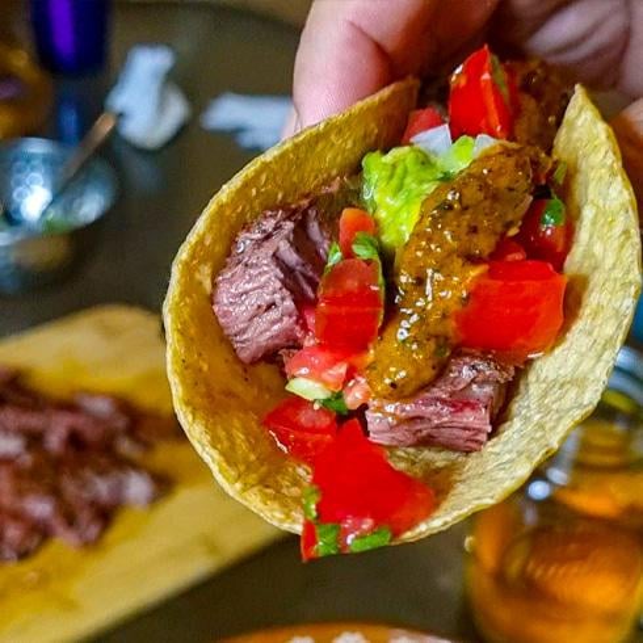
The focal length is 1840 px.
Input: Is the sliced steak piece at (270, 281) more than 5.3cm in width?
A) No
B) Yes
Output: A
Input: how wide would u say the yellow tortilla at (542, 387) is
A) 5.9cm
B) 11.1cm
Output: B
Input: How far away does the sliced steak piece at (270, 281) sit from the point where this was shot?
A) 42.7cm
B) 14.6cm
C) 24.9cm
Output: A
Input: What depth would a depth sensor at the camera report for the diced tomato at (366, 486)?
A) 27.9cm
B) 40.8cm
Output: B
